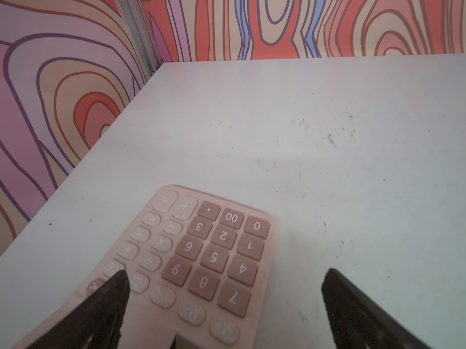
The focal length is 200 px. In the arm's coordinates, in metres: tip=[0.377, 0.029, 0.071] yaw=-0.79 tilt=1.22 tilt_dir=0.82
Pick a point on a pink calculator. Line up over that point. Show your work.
Pink calculator: pixel (216, 241)
Where the gripper would land: (229, 303)
Offset right in the picture ≈ -0.009 m
Offset up in the picture ≈ 0.040 m
Picture right, in the arm's axes = (cos(yaw), sin(yaw)) = (cos(-0.79), sin(-0.79)) = (0.704, -0.710)
Picture up, in the arm's axes = (-sin(yaw), cos(yaw)) = (0.710, 0.704)
Move = offset right · picture right + offset up · picture up = -0.009 · (0.704, -0.710) + 0.040 · (0.710, 0.704) = (0.022, 0.035) m
New position = tip + move = (0.377, 0.029) + (0.022, 0.035) = (0.399, 0.064) m
Length of the move = √(0.022² + 0.035²) = 0.041 m
Lined up already (within 0.02 m)? 0.041 ≥ 0.02, so no
